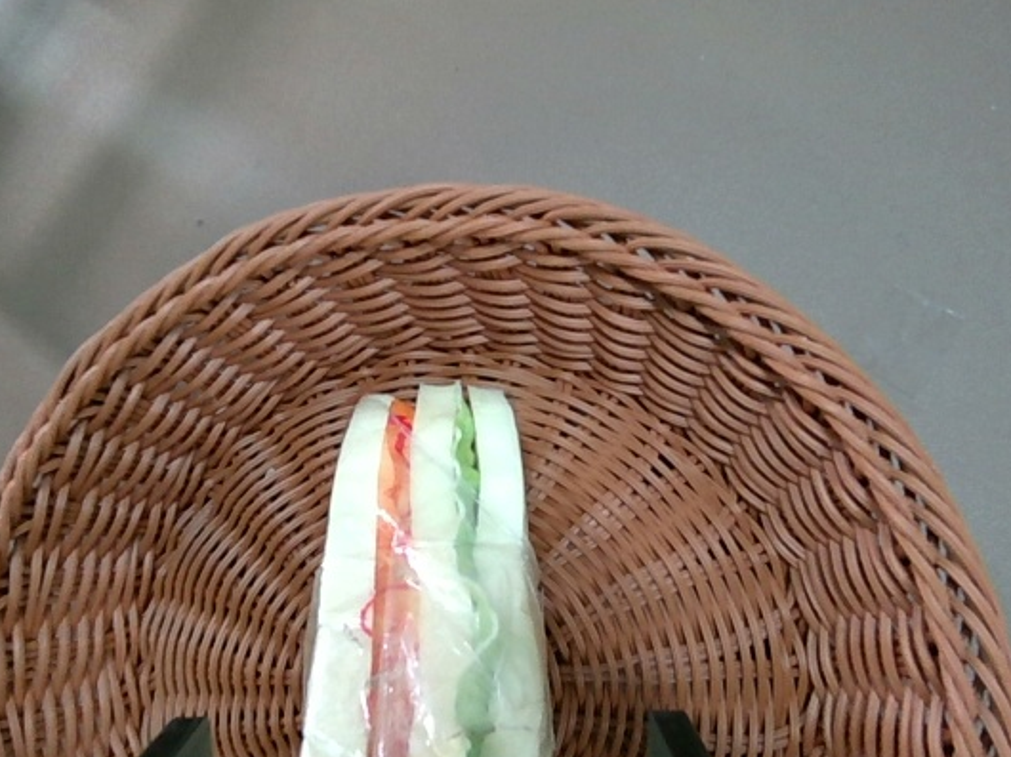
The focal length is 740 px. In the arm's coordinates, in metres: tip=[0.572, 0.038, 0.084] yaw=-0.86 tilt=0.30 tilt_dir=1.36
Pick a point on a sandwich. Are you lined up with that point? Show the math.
Sandwich: pixel (422, 632)
Where the gripper would land: (425, 690)
Error right in the image ≈ 0.000 m
Error up in the image ≈ 0.013 m
Image right, in the arm's axes = (cos(yaw), sin(yaw)) = (cos(-0.86), sin(-0.86)) = (0.652, -0.758)
Image up, in the arm's axes = (-sin(yaw), cos(yaw)) = (0.758, 0.652)
Move = error right × image right + error up × image up = 0.000 × (0.652, -0.758) + 0.013 × (0.758, 0.652) = (0.010, 0.008) m
New position = tip + move = (0.572, 0.038) + (0.010, 0.008) = (0.582, 0.046) m
Length of the move = √(0.010² + 0.008²) = 0.013 m
Lined up (within 0.02 m)? 0.013 < 0.02, so yes
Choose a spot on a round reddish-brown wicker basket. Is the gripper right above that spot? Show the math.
Round reddish-brown wicker basket: pixel (742, 462)
Where the gripper would land: (425, 690)
Error right in the image ≈ 0.080 m
Error up in the image ≈ 0.053 m
Image right, in the arm's axes = (cos(yaw), sin(yaw)) = (cos(-0.86), sin(-0.86)) = (0.652, -0.758)
Image up, in the arm's axes = (-sin(yaw), cos(yaw)) = (0.758, 0.652)
Move = error right × image right + error up × image up = 0.080 × (0.652, -0.758) + 0.053 × (0.758, 0.652) = (0.092, -0.026) m
New position = tip + move = (0.572, 0.038) + (0.092, -0.026) = (0.664, 0.012) m
Length of the move = √(0.092² + (-0.026)²) = 0.096 m
Lined up (within 0.02 m)? 0.096 ≥ 0.02, so no
